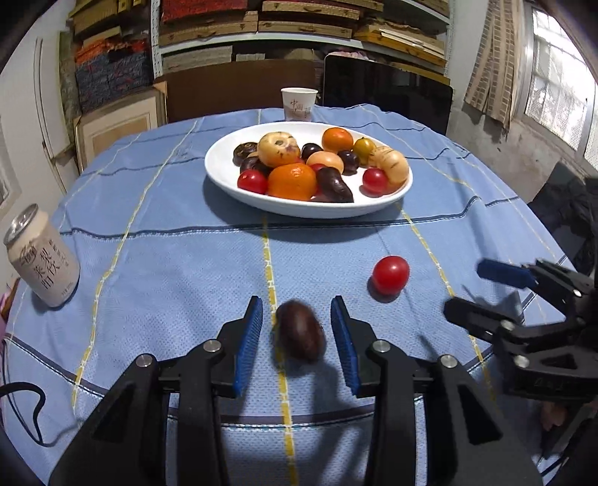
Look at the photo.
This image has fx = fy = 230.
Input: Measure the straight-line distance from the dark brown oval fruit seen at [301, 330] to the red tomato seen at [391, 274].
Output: about 81 mm
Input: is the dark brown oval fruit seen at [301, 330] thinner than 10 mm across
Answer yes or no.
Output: no
